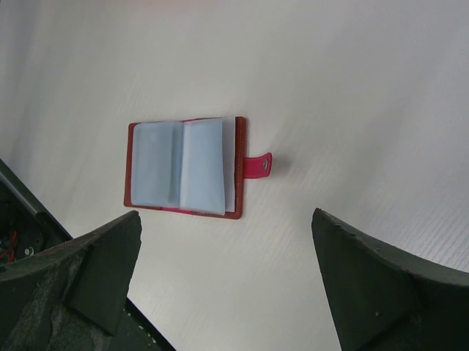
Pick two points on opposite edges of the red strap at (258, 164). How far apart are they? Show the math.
True span ≈ 2.0 cm
Edge pixels: (258, 157), (258, 178)
Apparent span = 178 − 157 = 21 px
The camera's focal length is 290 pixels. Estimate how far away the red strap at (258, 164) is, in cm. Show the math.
Depth = focal length × true span / apparent span = 290 × 2.0 / 21 = 27.6 cm
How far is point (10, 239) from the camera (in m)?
0.444
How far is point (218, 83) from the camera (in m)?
0.310
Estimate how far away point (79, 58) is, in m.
0.411
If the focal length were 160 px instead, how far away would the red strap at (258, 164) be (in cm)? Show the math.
Depth = focal length × true span / apparent span = 160 × 2.0 / 21 = 15.2 cm
